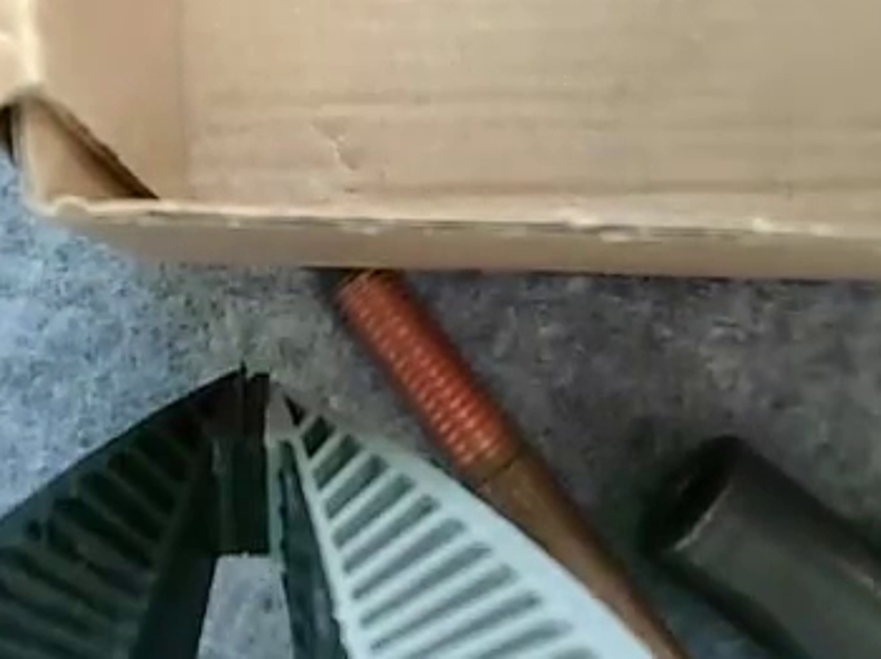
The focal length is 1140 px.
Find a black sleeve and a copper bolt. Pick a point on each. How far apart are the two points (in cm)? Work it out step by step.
Black sleeve: pixel (816, 589), depth ≈ 12.3 cm
Copper bolt: pixel (449, 386), depth ≈ 12.9 cm
Difference across the image ≈ 4.4 cm
Depth difference = 12.9 − 12.3 = 0.6 cm
Total distance = √(difference across the image² + depth difference²) = √(4.4² + 0.6²) = 4.4 cm
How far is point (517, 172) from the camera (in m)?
0.132
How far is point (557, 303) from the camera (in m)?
0.137
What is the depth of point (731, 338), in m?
0.137
